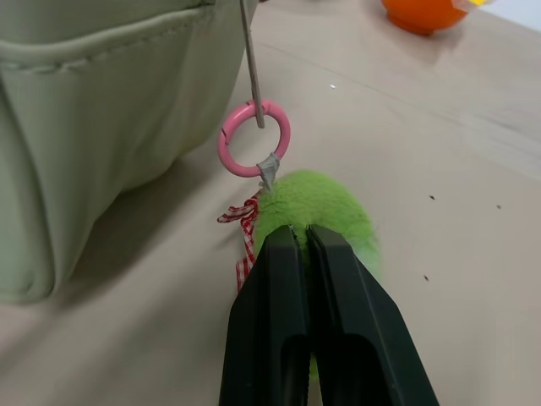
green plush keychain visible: true
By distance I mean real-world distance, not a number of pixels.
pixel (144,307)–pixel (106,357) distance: 1.8 cm
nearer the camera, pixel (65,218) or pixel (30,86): pixel (30,86)
